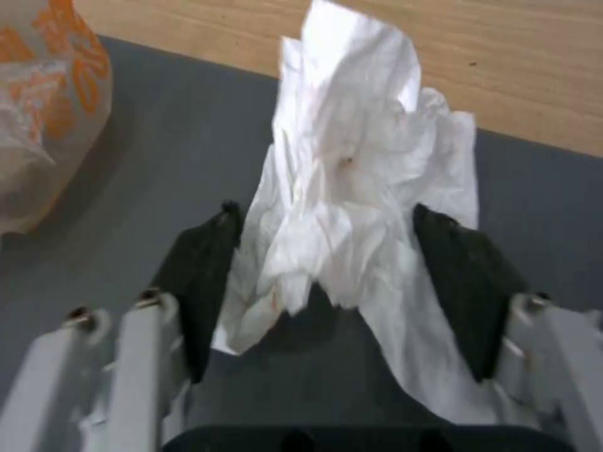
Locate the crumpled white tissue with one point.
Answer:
(351, 189)

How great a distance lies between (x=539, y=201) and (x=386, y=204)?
7.9 centimetres

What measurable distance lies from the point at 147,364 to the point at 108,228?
7.6 centimetres

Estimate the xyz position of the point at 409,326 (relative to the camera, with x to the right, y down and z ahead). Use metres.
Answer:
(0.034, 0.025, 0.098)

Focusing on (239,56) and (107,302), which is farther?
(239,56)

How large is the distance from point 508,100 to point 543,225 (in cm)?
5.9

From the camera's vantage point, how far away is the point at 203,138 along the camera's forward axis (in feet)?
0.45

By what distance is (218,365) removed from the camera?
4.19 inches

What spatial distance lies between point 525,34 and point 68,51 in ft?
0.76

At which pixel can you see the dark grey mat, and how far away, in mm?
(176, 157), 133 mm

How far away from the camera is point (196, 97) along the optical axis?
149 mm

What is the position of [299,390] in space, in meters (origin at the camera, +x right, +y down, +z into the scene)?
(-0.001, 0.043, 0.105)

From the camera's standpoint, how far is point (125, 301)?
0.11m

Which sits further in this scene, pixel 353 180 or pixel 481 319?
pixel 353 180

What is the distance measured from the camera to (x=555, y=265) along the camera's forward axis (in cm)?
12.0

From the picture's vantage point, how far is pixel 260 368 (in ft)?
0.35

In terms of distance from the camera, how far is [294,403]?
104 millimetres

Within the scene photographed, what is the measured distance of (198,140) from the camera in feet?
0.45

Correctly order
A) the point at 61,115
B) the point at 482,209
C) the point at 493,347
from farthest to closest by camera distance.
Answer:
the point at 482,209, the point at 61,115, the point at 493,347
